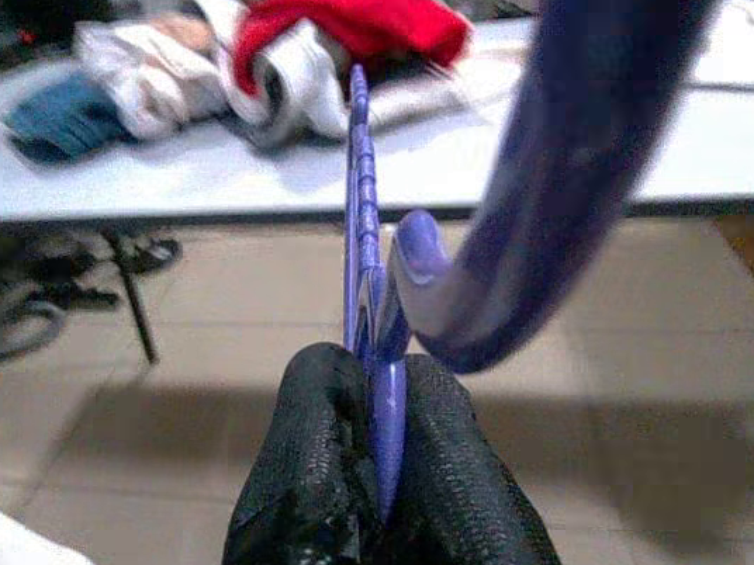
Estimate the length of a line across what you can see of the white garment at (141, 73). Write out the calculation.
True size ≈ 8.5 cm
Opposite edges: (110, 95), (181, 45)
Size in the image = sqrt((181 - 110)^2 + (95 - 45)^2) = 87 px
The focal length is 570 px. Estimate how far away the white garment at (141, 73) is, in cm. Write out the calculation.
Distance from the camera = focal length * true size / size in the image = 570 * 8.5 / 87 = 55.7 cm
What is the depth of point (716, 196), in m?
0.36
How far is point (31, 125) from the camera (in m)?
0.57
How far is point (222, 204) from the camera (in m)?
0.42
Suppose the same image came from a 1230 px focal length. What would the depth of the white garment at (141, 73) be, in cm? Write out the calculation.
Distance from the camera = focal length * true size / size in the image = 1230 * 8.5 / 87 = 120.2 cm
